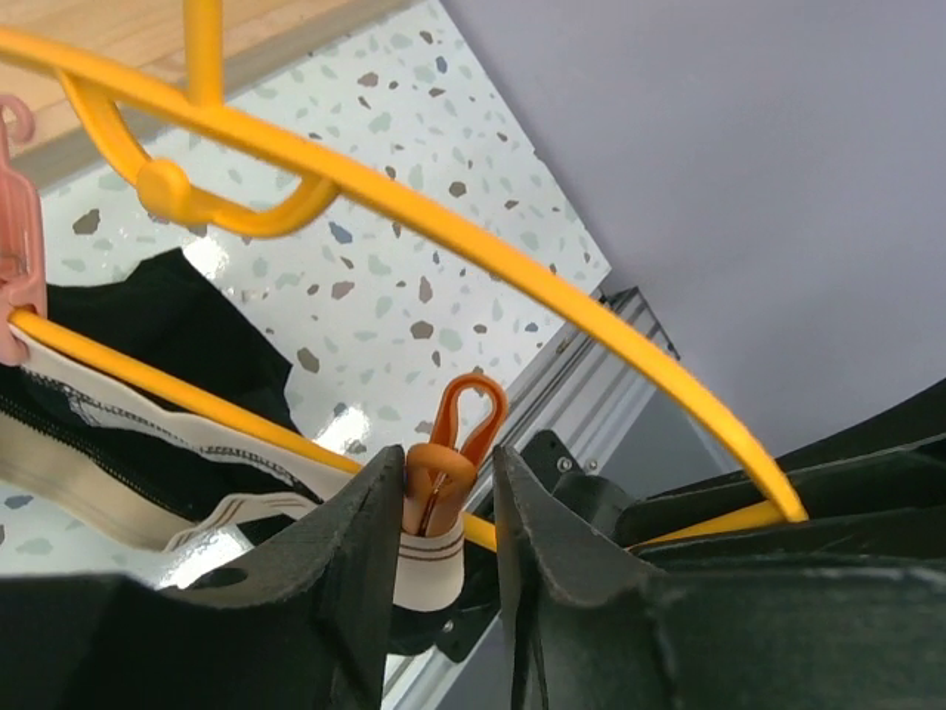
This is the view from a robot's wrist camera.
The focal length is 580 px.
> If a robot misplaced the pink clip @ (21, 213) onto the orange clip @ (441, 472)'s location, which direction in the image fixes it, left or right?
left
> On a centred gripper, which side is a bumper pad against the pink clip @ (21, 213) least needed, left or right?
right
